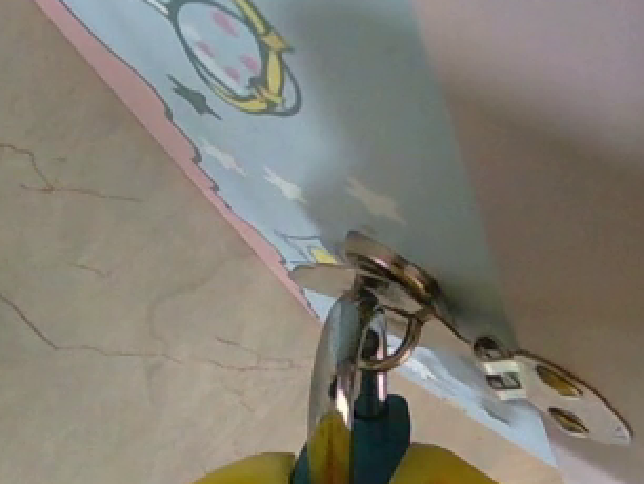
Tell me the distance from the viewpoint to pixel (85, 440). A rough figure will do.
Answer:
13 cm
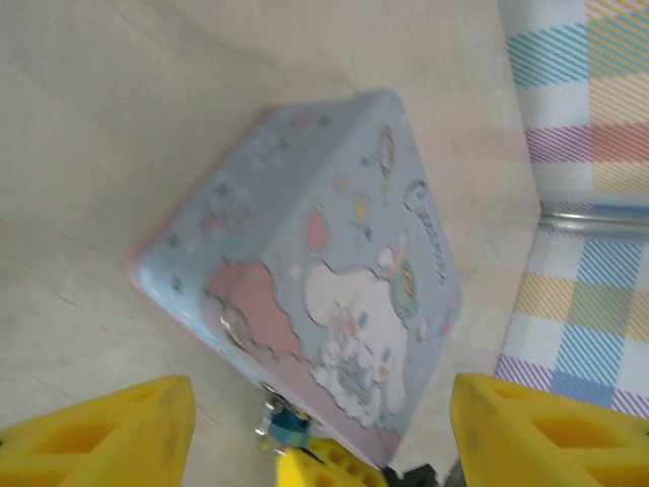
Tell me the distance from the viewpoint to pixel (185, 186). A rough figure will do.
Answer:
19 cm
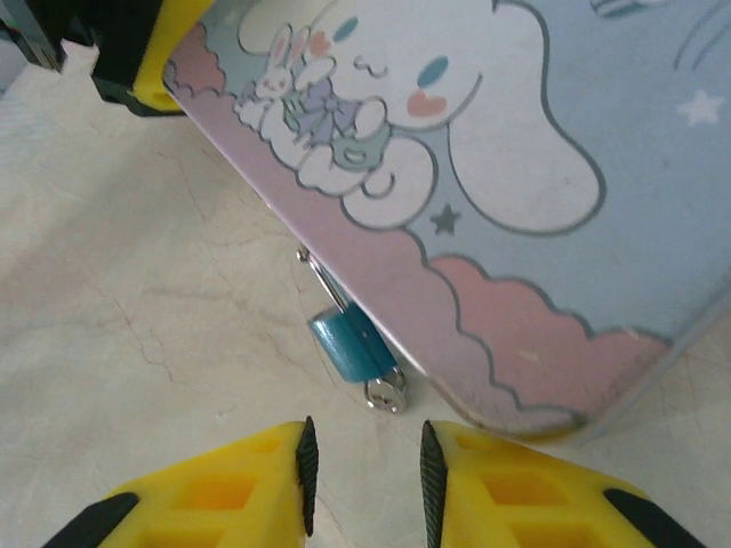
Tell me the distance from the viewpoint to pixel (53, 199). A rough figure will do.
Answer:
33 cm
